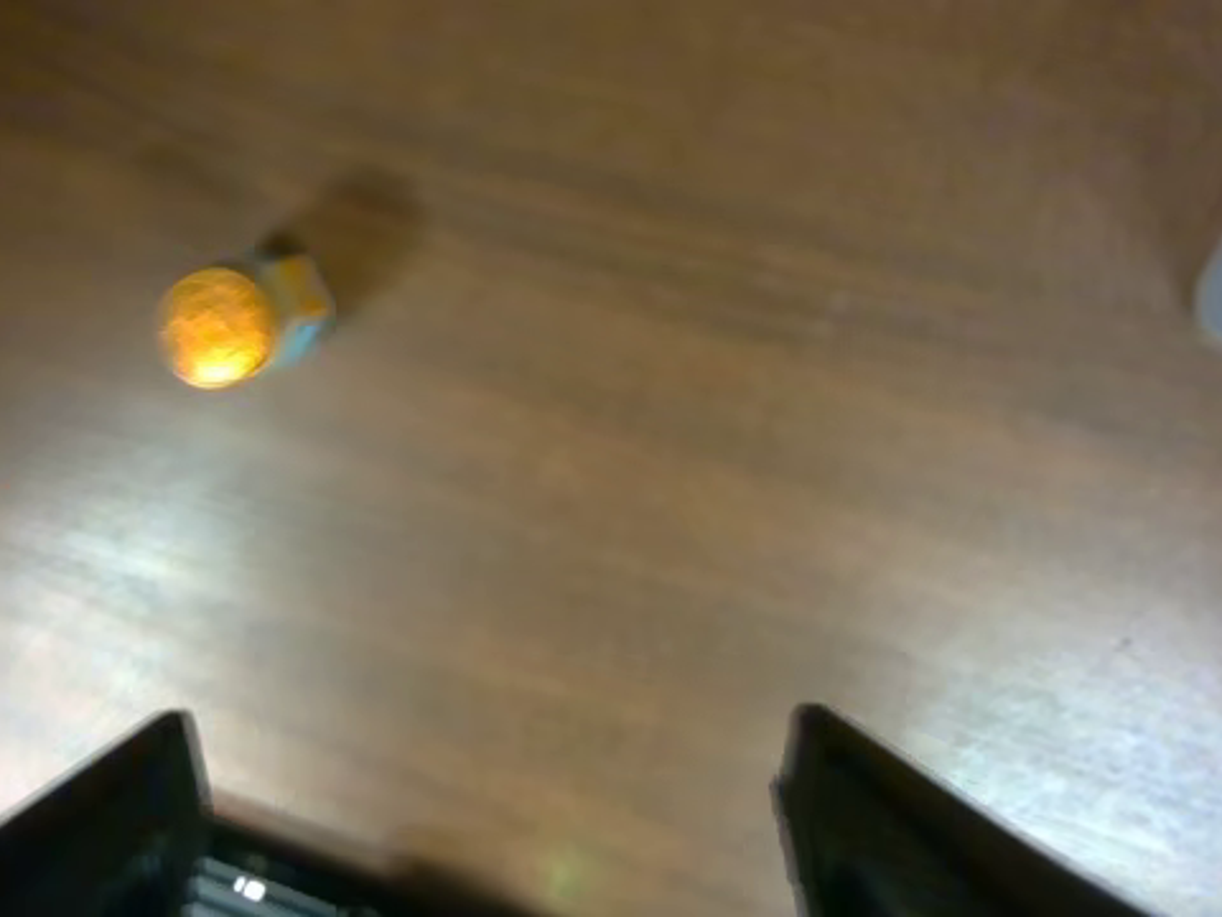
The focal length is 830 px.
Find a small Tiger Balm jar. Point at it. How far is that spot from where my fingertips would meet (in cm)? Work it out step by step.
Where the fingertips would meet: at (492, 753), depth ≈ 9.5 cm
Small Tiger Balm jar: at (248, 309), depth ≈ 27.9 cm
Forward = object depth − fingertip depth = 27.9 − 9.5 = 18.4 cm
Right of the fingertips ≈ -8.4 cm
Down from the fingertips ≈ -8.5 cm
Distance = √(forward² + right² + down²) = √(18.4² + (-8.4)² + (-8.5)²) = 21.9 cm
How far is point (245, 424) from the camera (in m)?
0.352
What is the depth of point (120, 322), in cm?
34.9
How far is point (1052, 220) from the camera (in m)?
0.267
